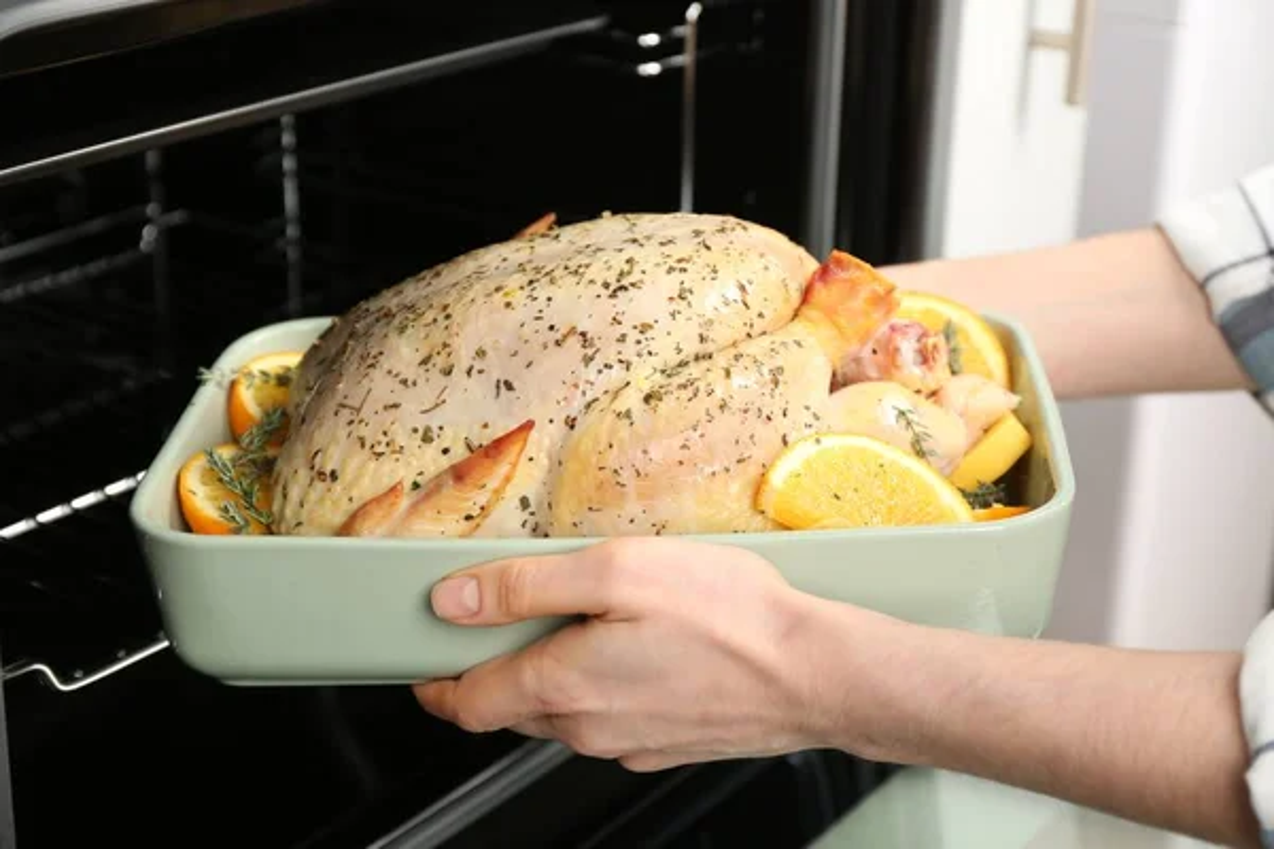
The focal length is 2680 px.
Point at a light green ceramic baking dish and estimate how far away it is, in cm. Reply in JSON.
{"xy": [398, 576], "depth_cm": 96.5}
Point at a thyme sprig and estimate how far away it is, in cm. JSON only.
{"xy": [238, 489], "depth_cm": 102.8}
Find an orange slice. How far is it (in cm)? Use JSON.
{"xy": [856, 487], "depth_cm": 99.5}
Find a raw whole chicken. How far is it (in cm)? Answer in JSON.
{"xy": [604, 387], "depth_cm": 100.7}
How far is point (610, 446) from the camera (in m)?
0.990
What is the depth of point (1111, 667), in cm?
101.0
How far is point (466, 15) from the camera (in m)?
1.107
